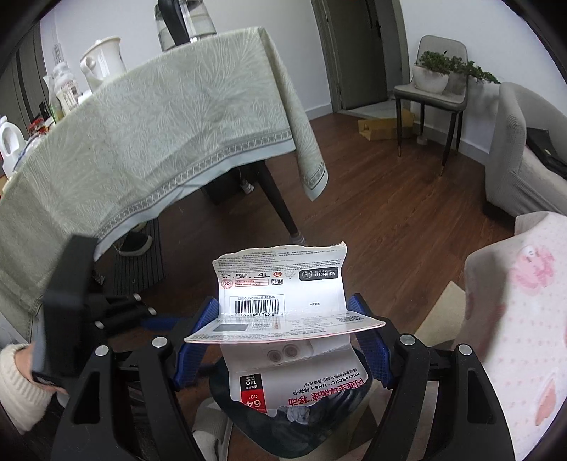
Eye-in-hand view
camera range to the spot at column 263, row 389: 3.7 inches
camera range to the spot at column 234, row 186: 44.9 inches
camera range to the spot at column 182, row 266: 35.1 inches
camera range to the spot at column 392, row 359: 2.5 inches
camera range to the spot at column 200, row 300: 29.7 inches
camera range to the spot at column 99, row 222: 12.8 inches
the spot at column 354, row 100 depth value: 74.3 inches
